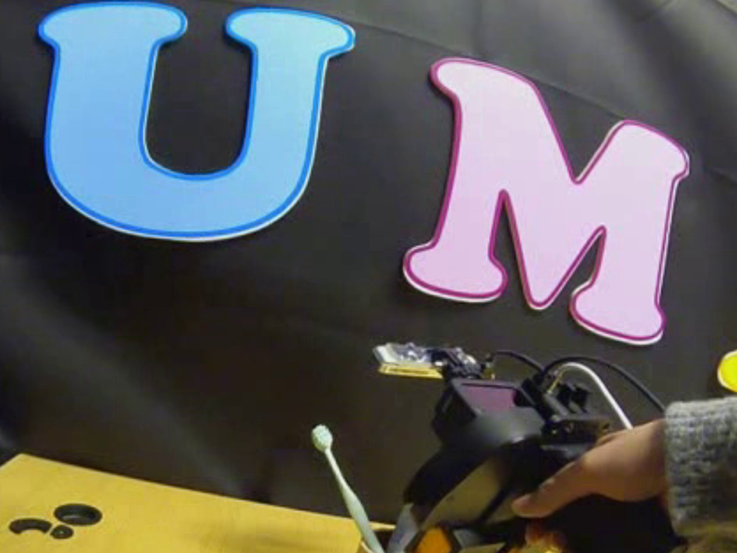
(1) What's the depth to the spot at <290, 16>?
Solution: about 57.7 cm
(2) What's the camera depth reading for the spot at <50, 509>?
Solution: about 47.8 cm
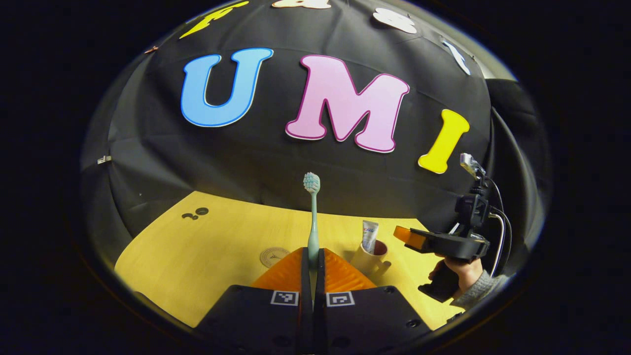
(3) What's the depth to the toothpaste near <368, 235>?
Solution: about 34.5 cm
(4) What's the camera depth reading for the cup near <367, 256>?
Solution: about 32.3 cm
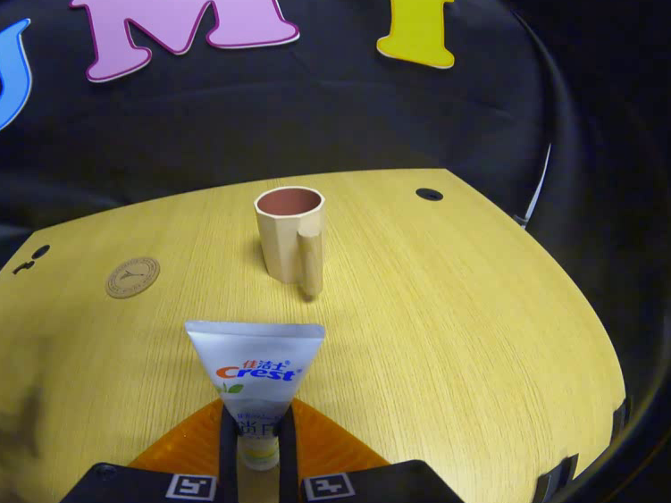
(5) What's the depth to the coaster near <132, 277>?
Solution: about 35.4 cm
(6) What's the camera depth reading for the cup near <290, 232>?
Solution: about 30.5 cm
